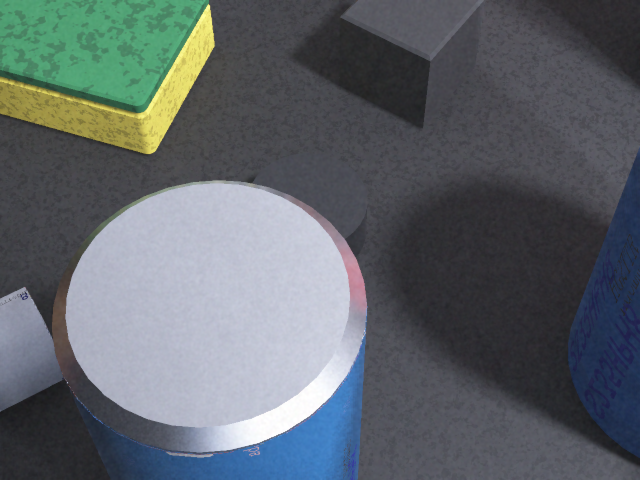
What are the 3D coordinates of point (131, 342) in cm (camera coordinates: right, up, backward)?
(-4.3, -2.3, -23.8)

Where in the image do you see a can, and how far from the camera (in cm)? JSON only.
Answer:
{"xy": [216, 338], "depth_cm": 23.8}

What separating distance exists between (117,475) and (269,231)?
0.073 metres

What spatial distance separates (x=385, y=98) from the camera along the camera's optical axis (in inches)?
16.33

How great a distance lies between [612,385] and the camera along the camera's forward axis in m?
0.317

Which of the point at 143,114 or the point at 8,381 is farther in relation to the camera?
the point at 143,114

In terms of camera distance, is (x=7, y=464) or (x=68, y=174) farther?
(x=68, y=174)

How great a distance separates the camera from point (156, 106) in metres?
0.396

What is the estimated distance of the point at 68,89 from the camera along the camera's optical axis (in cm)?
39.0

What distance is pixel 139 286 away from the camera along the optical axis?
24.6cm

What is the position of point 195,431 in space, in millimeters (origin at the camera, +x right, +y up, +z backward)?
(-27, -41, -226)

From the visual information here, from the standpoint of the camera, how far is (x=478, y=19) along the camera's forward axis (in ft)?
1.333

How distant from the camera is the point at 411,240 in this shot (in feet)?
1.265

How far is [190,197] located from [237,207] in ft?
0.040

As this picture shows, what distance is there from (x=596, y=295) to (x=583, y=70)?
150 millimetres

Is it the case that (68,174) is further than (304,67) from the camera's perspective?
No

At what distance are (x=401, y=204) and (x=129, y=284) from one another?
0.552 ft

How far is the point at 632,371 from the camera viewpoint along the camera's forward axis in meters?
0.303
